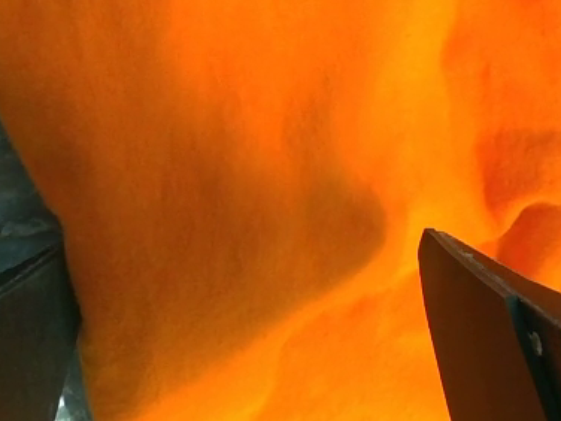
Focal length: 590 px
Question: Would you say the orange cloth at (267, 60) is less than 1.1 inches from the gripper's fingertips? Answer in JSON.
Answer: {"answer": false}

